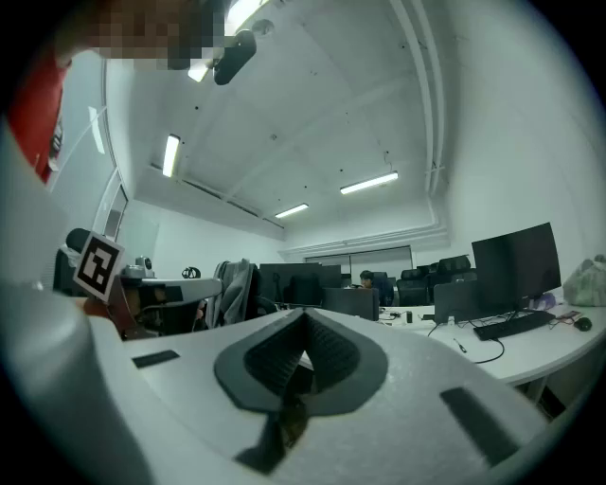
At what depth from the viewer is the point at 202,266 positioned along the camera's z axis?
3.38 m

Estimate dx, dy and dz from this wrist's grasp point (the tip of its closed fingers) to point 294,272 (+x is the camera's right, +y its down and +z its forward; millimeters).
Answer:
(-75, 233, 1101)

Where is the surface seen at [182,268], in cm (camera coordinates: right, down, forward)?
(-313.3, 75.6, 297.0)

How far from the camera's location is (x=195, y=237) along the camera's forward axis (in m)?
3.38

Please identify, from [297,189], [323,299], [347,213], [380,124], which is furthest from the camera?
[347,213]

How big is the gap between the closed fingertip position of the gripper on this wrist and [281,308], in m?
1.35

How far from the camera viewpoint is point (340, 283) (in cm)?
129.1

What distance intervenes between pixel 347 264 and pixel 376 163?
9.661ft

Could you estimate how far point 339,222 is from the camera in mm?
4477

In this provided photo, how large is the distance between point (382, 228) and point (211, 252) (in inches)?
189.20

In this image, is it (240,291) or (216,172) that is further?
(216,172)

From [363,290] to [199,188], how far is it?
4847mm

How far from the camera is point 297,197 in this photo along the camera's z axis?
14.003 ft

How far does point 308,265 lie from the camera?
1.18 meters

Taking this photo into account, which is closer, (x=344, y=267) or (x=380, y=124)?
(x=380, y=124)

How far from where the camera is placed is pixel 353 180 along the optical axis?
3301 millimetres

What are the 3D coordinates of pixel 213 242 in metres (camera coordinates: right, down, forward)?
(-2.656, 0.113, 3.763)

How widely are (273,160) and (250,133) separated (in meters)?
0.70

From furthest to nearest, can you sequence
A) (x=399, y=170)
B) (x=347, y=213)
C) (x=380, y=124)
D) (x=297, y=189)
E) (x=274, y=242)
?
1. (x=274, y=242)
2. (x=347, y=213)
3. (x=297, y=189)
4. (x=399, y=170)
5. (x=380, y=124)

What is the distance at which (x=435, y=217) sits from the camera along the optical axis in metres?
2.42

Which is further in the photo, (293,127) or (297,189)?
(297,189)

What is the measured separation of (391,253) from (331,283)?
3.02 meters

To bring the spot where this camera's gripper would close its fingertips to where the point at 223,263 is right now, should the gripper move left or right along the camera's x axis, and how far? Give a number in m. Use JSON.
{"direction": "left", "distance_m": 0.393}

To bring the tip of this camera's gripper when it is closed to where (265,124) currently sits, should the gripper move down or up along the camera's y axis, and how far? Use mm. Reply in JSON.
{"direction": "up", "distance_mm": 2002}

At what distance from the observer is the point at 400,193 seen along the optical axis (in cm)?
332.7

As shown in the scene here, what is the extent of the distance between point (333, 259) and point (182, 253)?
446.7 cm

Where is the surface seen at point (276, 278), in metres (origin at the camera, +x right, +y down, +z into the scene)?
(-0.257, 0.360, 1.249)
